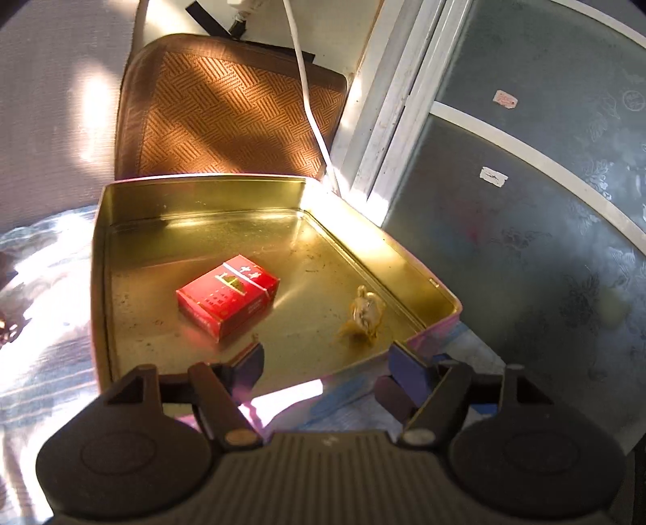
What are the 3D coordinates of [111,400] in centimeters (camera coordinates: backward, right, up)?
(-6.2, -6.1, -3.4)

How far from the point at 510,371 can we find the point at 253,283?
23.4cm

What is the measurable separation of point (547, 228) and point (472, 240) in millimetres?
119

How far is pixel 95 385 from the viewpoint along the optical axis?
0.531 ft

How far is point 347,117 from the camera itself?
1.609 ft

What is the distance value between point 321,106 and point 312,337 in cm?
36.0

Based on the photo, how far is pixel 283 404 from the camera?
0.153 metres

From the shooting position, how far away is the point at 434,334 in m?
0.241

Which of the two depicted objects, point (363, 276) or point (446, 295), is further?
point (363, 276)

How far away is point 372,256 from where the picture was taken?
375 mm

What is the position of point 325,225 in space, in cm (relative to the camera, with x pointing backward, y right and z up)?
(-44.3, -0.7, 7.7)

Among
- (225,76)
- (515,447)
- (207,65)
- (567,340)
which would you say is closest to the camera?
(515,447)

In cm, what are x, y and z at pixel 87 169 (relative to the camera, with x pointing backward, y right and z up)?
(-26.1, -29.8, 13.2)

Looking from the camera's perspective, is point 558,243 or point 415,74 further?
point 415,74

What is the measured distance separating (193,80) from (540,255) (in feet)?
1.633

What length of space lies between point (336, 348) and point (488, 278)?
0.886ft

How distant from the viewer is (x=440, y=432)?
0.060 metres

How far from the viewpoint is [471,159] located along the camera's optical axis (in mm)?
378

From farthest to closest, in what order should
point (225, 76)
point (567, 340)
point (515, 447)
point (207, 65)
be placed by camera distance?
point (567, 340) → point (225, 76) → point (207, 65) → point (515, 447)

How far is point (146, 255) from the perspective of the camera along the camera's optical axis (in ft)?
0.965

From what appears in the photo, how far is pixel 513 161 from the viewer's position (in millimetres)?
333

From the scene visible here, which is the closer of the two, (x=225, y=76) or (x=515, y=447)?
(x=515, y=447)

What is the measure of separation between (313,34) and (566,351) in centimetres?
60.4
